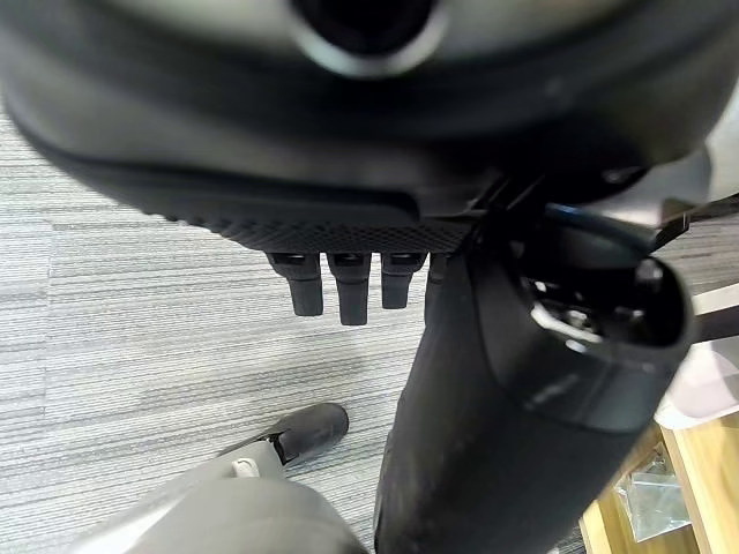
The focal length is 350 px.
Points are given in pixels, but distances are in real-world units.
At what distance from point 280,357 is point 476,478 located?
0.52 m

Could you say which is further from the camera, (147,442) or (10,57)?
(147,442)

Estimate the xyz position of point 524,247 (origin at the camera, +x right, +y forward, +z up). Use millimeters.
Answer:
(26, 64, 8)

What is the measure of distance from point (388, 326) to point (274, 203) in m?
0.54

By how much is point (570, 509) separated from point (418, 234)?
66 millimetres

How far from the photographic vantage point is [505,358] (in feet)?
0.18

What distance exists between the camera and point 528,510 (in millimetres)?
67

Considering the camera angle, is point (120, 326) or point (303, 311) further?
point (120, 326)

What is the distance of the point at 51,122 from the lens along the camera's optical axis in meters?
0.05

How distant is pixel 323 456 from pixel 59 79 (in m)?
0.57

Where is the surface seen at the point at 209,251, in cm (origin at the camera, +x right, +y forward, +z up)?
(-27.7, 55.5, 6.7)

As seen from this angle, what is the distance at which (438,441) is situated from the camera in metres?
0.07

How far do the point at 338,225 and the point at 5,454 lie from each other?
666 mm

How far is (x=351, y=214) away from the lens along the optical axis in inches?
2.70

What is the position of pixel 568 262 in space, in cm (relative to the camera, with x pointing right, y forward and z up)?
(3.3, 6.3, 0.6)

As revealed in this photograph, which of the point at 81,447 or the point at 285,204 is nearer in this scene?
the point at 285,204

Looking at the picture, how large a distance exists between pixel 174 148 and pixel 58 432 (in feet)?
2.06

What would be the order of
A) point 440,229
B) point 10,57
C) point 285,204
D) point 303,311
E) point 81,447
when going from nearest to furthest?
point 10,57
point 285,204
point 440,229
point 303,311
point 81,447

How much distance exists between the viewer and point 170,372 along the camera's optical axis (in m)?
0.52

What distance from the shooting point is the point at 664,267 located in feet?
0.20

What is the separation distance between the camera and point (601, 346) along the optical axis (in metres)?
0.05

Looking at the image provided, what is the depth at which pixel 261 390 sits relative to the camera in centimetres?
53.5

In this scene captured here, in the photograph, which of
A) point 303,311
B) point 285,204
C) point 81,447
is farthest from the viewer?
point 81,447
